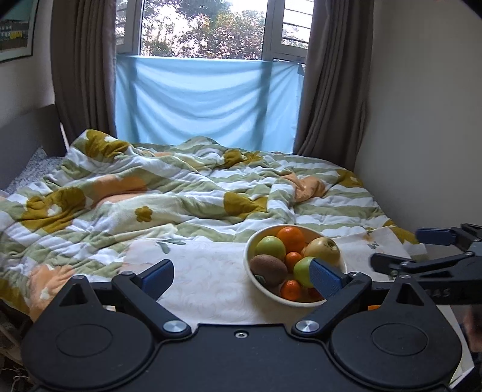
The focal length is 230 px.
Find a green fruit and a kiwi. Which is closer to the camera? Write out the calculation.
Green fruit: pixel (270, 245), depth ≈ 38.8 cm
Kiwi: pixel (270, 271), depth ≈ 34.4 cm
Depths: 34.4 < 38.8
Closer to the camera: kiwi
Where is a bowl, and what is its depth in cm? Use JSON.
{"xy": [250, 249], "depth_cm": 40.6}
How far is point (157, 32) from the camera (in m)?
1.06
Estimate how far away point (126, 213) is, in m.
0.72
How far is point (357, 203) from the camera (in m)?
0.95
